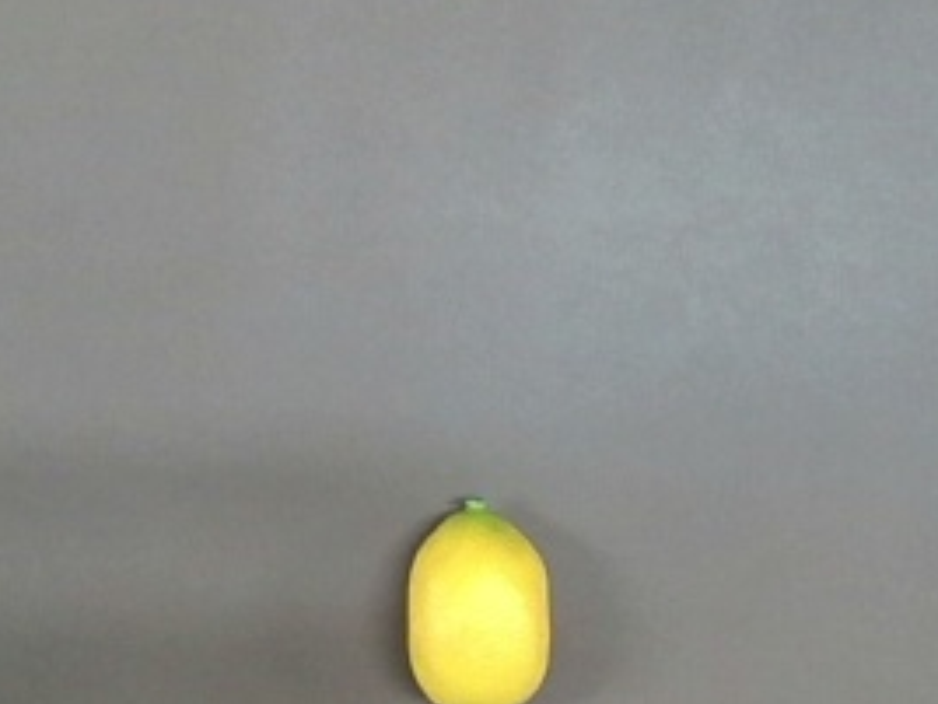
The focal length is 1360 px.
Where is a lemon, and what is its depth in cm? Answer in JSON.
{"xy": [481, 576], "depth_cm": 55.0}
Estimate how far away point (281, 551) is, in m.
0.601
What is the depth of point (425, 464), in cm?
59.8
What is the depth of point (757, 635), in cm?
60.5
